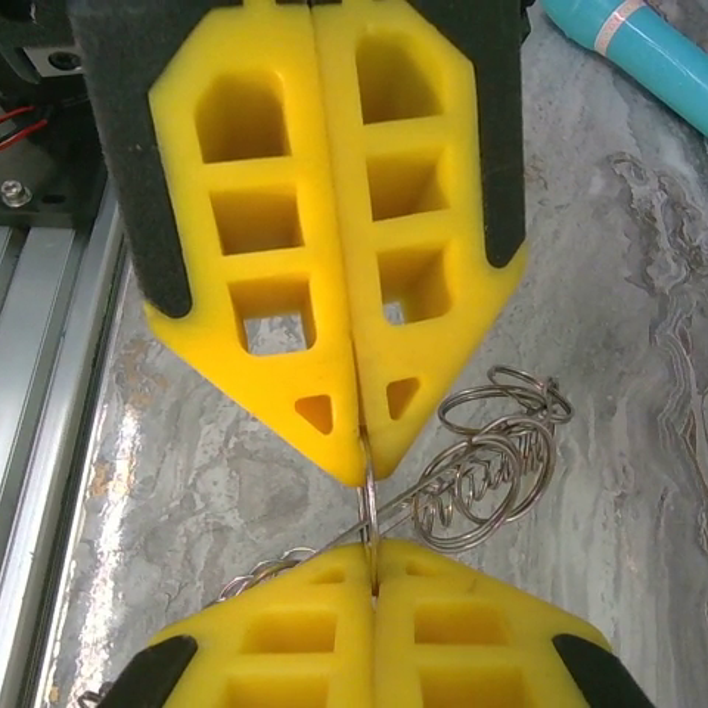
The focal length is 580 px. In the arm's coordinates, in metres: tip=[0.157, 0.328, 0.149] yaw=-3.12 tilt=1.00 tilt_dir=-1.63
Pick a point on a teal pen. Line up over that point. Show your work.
Teal pen: pixel (626, 33)
Spot straight below the gripper: (329, 647)
Gap right in the image ≈ 0.179 m
Gap up in the image ≈ 0.341 m
Image right, in the arm's axes = (cos(yaw), sin(yaw)) = (cos(-3.12), sin(-3.12)) = (-1.000, -0.022)
Image up, in the arm's axes = (-sin(yaw), cos(yaw)) = (0.022, -1.000)
Move = gap right × image right + gap up × image up = 0.179 × (-1.000, -0.022) + 0.341 × (0.022, -1.000) = (-0.171, -0.345) m
New position = tip + move = (0.157, 0.328) + (-0.171, -0.345) = (-0.014, -0.017) m
Distance to move = √((-0.171)² + (-0.345)²) = 0.385 m
Already lined up (within 0.02 m)? 0.385 ≥ 0.02, so no
